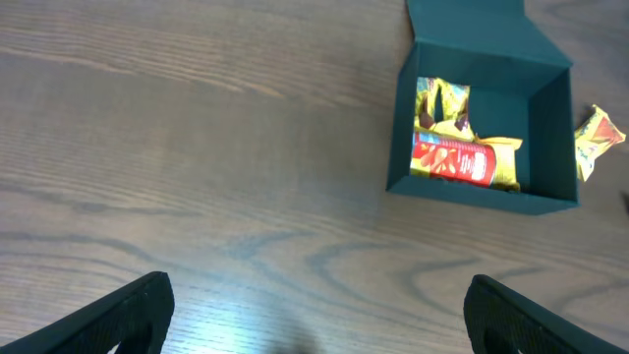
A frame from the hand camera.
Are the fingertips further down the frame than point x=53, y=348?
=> Nope.
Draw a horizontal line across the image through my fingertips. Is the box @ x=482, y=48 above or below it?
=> Above.
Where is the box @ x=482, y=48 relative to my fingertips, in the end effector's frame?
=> Right: 0.206 m, then up: 0.042 m, then forward: 0.356 m.
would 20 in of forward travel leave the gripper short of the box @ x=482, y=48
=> Nope.
